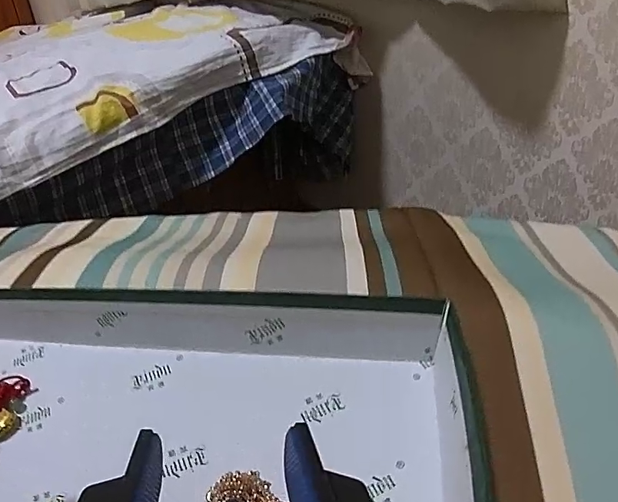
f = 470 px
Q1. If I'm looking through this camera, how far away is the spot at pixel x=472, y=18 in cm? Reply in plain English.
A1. It's roughly 63.3 centimetres from the lens.

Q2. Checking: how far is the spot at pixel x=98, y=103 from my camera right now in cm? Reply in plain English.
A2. The depth is 58.0 centimetres.

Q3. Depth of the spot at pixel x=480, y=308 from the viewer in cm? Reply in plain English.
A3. Approximately 22.2 centimetres.

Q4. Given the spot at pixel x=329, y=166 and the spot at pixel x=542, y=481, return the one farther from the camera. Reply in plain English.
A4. Looks like the spot at pixel x=329, y=166.

